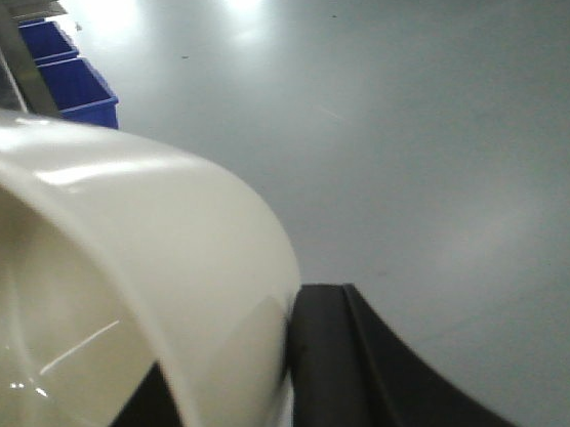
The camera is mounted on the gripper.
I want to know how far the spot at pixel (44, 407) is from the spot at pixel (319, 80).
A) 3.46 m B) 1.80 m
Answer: B) 1.80 m
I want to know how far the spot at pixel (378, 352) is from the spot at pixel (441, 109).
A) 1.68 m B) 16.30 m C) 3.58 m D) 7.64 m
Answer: A) 1.68 m
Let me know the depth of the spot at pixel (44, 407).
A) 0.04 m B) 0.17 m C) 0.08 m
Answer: B) 0.17 m
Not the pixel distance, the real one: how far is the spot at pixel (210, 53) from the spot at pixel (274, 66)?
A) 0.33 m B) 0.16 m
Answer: A) 0.33 m
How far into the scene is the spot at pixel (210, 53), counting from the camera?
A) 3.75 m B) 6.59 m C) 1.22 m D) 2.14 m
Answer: D) 2.14 m
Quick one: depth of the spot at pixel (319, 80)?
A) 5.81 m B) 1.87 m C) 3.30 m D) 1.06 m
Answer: B) 1.87 m
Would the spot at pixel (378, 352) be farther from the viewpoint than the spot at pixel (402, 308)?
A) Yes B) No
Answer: B) No
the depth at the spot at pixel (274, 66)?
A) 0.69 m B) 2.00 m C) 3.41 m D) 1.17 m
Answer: B) 2.00 m
